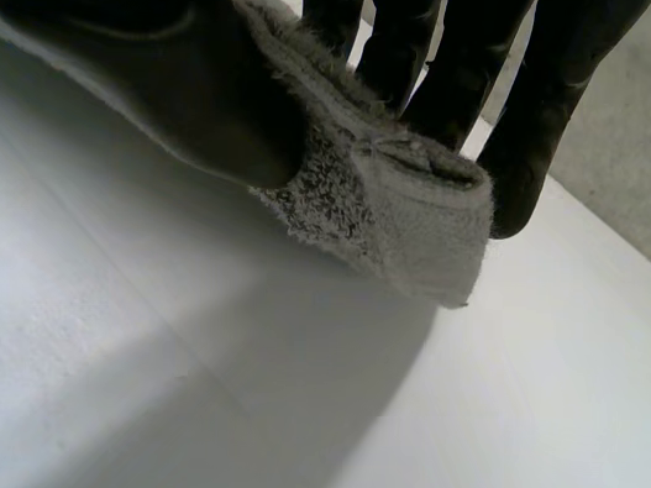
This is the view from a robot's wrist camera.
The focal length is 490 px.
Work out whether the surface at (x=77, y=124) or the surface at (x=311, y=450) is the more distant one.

the surface at (x=77, y=124)

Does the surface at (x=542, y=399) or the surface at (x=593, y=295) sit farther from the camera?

the surface at (x=593, y=295)

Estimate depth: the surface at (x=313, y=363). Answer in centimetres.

22.3 cm

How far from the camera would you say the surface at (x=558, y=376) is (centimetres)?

30.9 cm

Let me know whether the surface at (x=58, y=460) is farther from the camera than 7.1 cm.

yes

